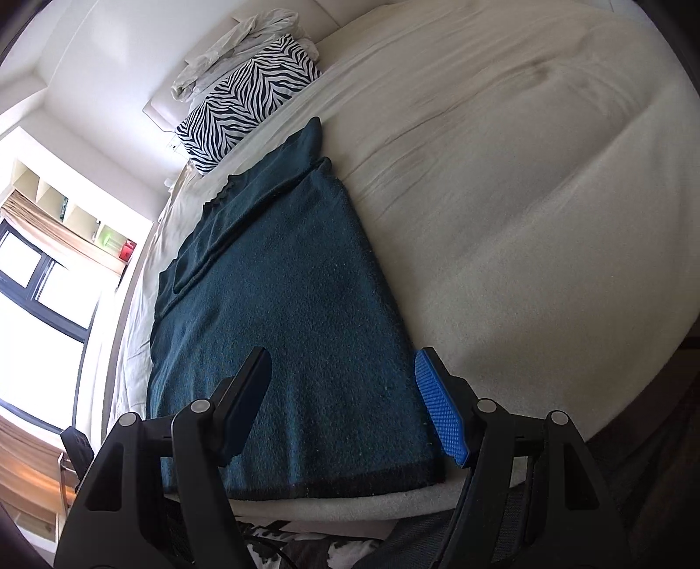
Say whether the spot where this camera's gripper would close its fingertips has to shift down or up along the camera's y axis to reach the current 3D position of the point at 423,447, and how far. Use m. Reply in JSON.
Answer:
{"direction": "down", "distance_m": 0.041}

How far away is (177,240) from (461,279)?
69.6cm

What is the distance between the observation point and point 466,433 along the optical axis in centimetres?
6.4

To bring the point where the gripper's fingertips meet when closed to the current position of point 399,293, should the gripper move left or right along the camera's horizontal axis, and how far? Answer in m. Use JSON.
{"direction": "right", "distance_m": 0.033}

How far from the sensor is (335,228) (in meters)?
0.232

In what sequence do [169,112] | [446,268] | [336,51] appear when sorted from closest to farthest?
1. [446,268]
2. [336,51]
3. [169,112]

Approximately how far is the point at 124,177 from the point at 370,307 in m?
2.619

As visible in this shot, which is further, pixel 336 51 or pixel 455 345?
pixel 336 51

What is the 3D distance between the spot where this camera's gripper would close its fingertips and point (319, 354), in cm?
5.4

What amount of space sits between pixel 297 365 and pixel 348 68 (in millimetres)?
629

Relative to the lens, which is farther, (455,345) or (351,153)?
(351,153)

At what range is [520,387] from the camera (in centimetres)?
9.6

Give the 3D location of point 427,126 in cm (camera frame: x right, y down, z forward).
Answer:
(8.5, -15.8, 23.5)

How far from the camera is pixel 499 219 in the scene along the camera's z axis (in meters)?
0.143

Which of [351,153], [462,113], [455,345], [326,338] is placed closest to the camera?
[455,345]

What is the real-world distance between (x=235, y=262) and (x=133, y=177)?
2.427 m

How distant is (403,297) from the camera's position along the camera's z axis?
163 mm

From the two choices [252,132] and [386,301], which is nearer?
[386,301]

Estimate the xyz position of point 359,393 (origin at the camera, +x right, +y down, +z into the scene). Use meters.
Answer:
(0.009, 0.062, 0.143)

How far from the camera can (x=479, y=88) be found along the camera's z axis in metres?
0.206

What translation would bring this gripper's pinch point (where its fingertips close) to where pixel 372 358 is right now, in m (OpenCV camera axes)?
(0.015, 0.007, 0.019)

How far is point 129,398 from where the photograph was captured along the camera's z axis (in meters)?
0.404

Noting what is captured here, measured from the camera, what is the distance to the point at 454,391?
82 millimetres

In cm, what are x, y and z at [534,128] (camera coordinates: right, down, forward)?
(14.7, -11.7, 14.5)

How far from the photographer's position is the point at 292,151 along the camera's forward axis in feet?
1.239

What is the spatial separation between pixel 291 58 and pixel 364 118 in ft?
2.118

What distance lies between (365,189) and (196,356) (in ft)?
0.865
